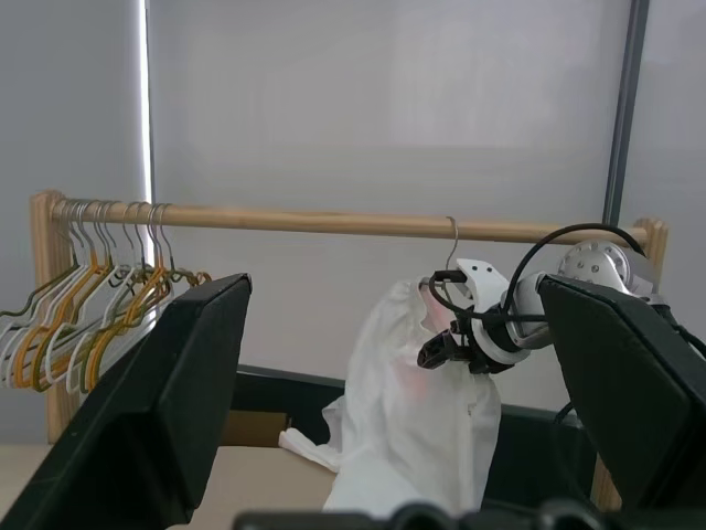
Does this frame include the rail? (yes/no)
Yes

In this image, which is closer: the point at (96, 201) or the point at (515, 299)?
In the comparison between the point at (96, 201) and the point at (515, 299), the closer to the camera is the point at (515, 299).

